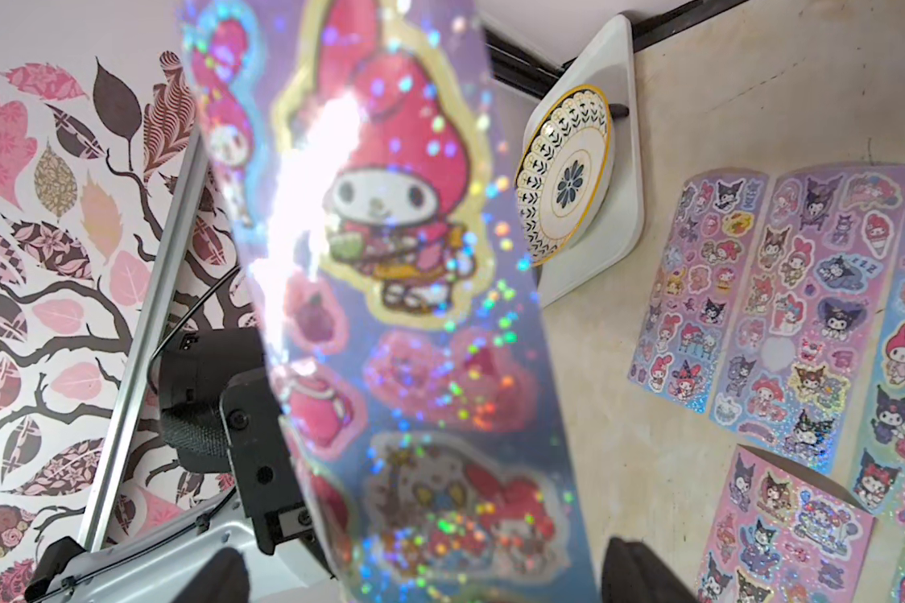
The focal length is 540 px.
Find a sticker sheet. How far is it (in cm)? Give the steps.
Location: (820, 269)
Opposite edges: (744, 283), (873, 322)
Size in the image = sqrt((873 - 744)^2 + (322 - 283)^2) = 135 px
Real size: about 8.0 cm
Distance = focal length * real size / size in the image = 540 * 8.0 / 135 = 32.0 cm
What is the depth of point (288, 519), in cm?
20.4
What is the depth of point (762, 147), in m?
0.40
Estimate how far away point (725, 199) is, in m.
0.42
